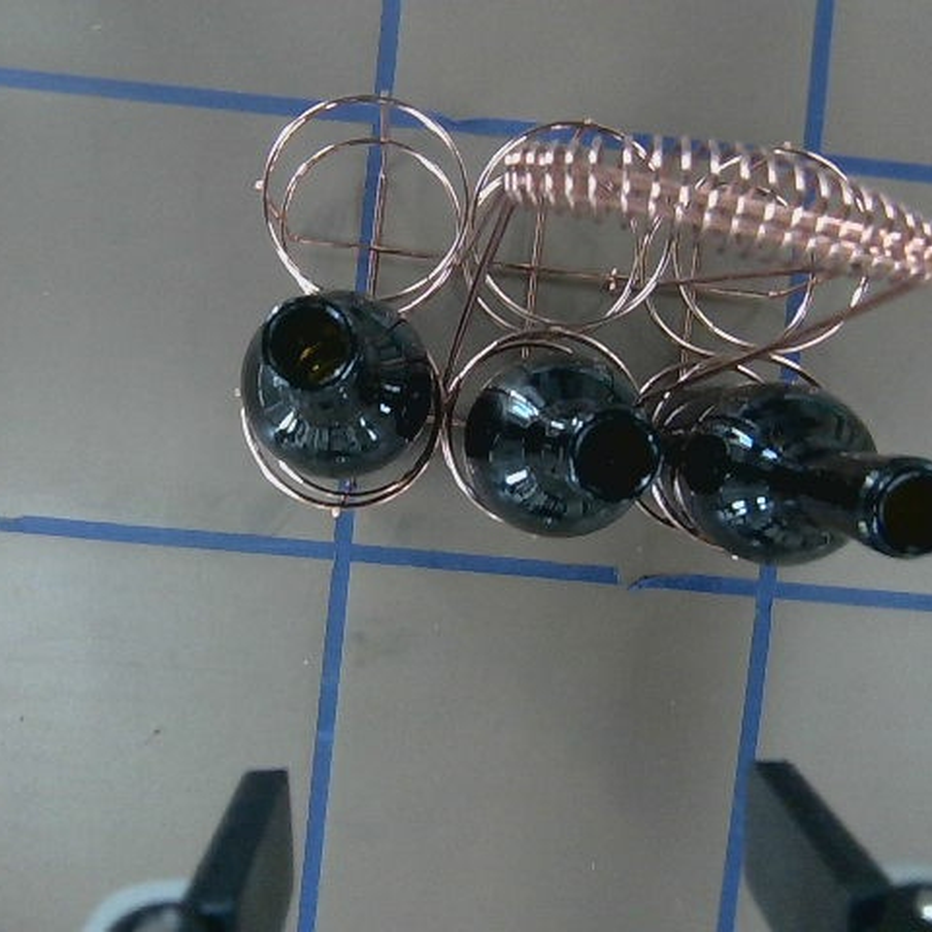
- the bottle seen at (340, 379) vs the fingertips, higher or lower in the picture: higher
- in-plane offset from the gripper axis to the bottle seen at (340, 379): 4.0 cm to the left / 7.4 cm up
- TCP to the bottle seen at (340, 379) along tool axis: 8.3 cm
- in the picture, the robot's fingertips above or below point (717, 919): above
